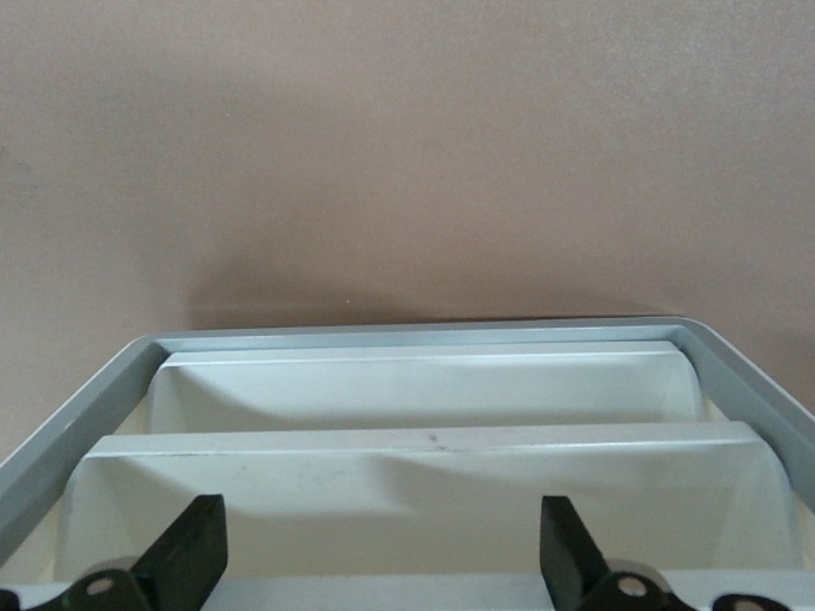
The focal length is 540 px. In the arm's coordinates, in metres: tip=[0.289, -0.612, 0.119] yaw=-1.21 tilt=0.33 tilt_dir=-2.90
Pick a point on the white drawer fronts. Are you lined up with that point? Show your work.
White drawer fronts: pixel (427, 472)
Going straight down, the gripper lands at: (383, 527)
Offset right in the image ≈ 0.013 m
Offset up in the image ≈ -0.005 m, ignoring height (the point only appears above the landing spot because of the viewpoint)
Image right, in the arm's axes = (cos(yaw), sin(yaw)) = (cos(-1.21), sin(-1.21)) = (0.353, -0.936)
Image up, in the arm's axes = (-sin(yaw), cos(yaw)) = (0.936, 0.353)
Move = offset right × image right + offset up × image up = 0.013 × (0.353, -0.936) + (-0.005) × (0.936, 0.353) = (0.000, -0.014) m
Goal = tip + move = (0.289, -0.612) + (0.000, -0.014) = (0.289, -0.626) m
Distance to move = √(0.000² + (-0.014)²) = 0.014 m
Lined up (within 0.02 m)? 0.014 < 0.02, so yes
